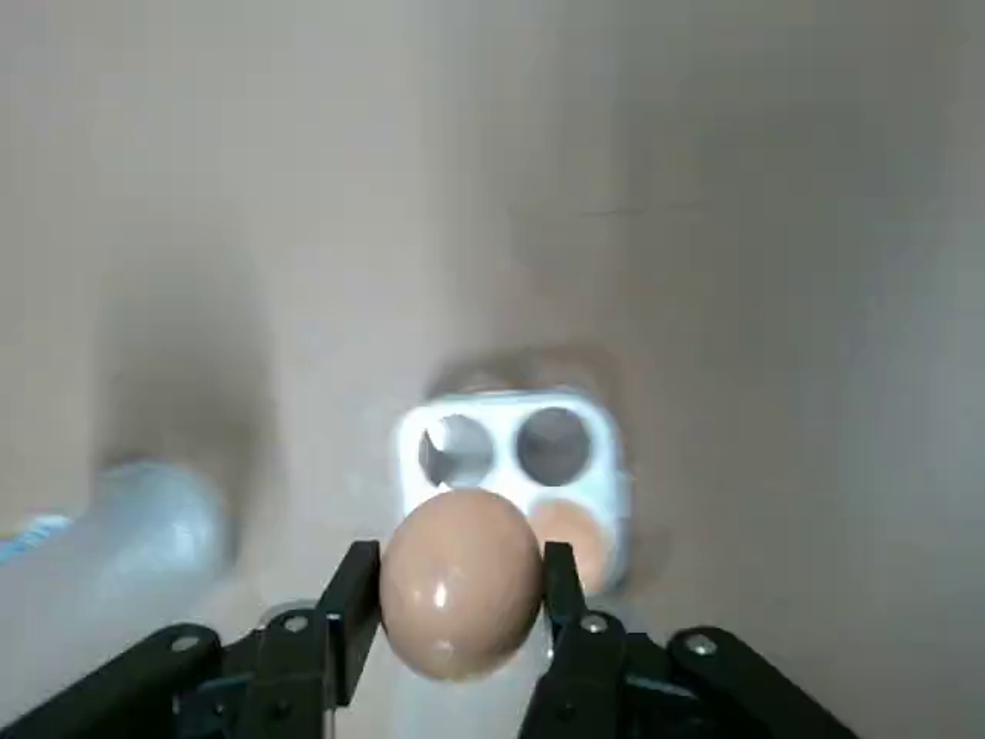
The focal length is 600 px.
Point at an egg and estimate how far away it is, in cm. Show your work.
Pixel: (459, 581)
Edges: (461, 490), (461, 681)
Size in the image = 681 - 490 = 191 px
Real size: about 4.5 cm
Depth = focal length * real size / size in the image = 600 * 4.5 / 191 = 14.1 cm
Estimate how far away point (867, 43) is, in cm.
27.4
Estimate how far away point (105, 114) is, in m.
0.30
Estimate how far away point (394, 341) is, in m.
0.31
